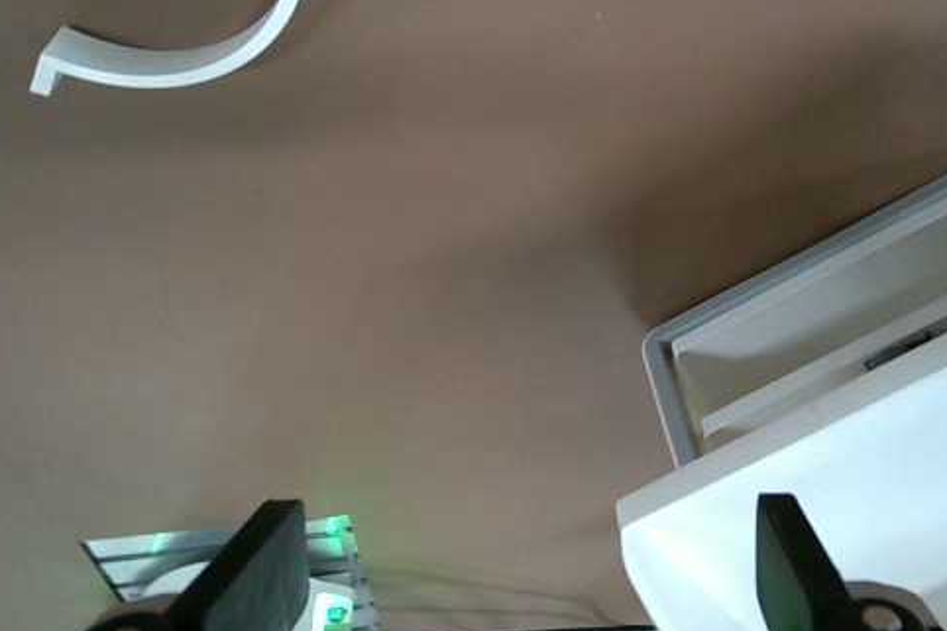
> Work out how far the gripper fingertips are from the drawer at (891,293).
383 millimetres
